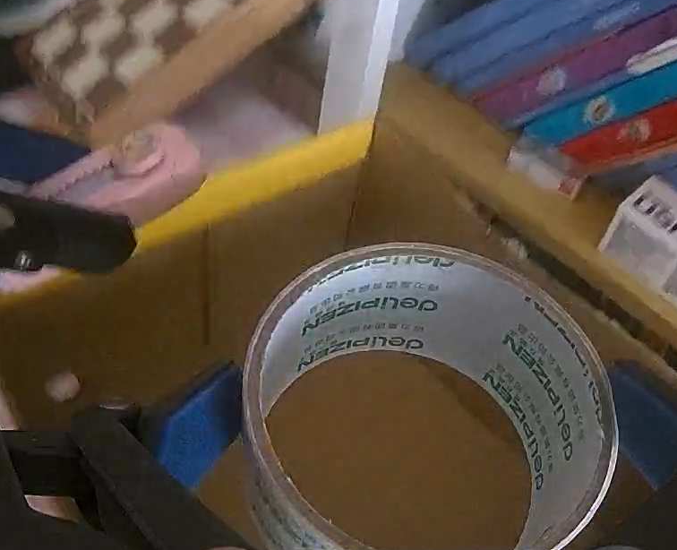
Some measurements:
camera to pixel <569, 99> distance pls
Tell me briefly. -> It's roughly 42.8 cm from the lens.
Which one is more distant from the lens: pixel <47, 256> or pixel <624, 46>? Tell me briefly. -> Probably pixel <624, 46>.
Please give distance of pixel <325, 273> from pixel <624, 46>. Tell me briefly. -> Roughly 33.6 cm in a straight line.
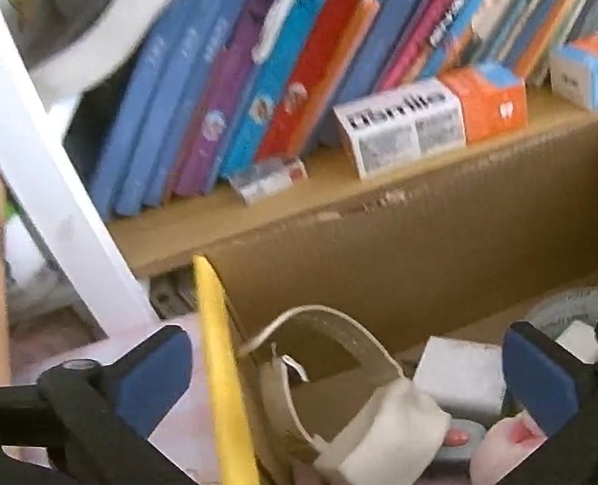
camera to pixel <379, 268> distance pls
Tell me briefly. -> It's roughly 30.4 cm from the lens.
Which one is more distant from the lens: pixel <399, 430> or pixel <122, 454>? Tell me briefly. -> Probably pixel <399, 430>.
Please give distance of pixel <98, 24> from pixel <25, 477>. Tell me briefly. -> Roughly 34.1 cm in a straight line.
